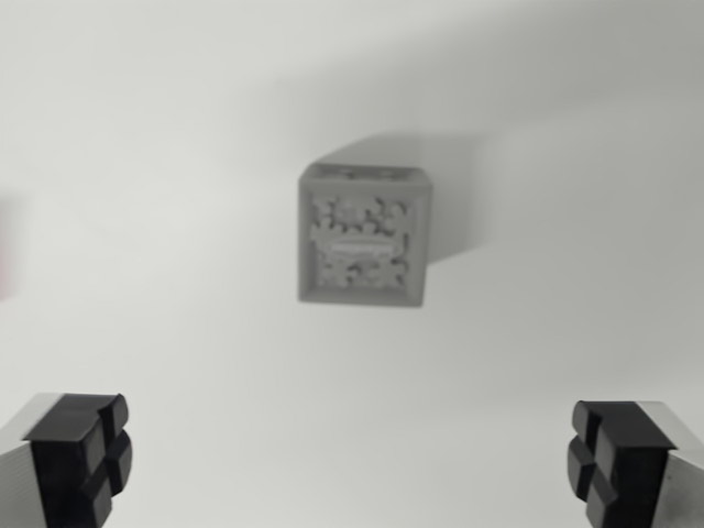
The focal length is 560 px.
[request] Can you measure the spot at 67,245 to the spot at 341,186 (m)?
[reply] ~0.155 m.
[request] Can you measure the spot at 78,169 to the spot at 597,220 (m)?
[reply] ~0.259 m.
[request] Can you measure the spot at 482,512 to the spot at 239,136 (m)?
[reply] ~0.253 m.
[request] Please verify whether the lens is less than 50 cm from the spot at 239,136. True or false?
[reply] True.
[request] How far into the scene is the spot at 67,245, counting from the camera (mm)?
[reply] ~287 mm.
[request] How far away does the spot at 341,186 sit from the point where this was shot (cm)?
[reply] ~22.8 cm.
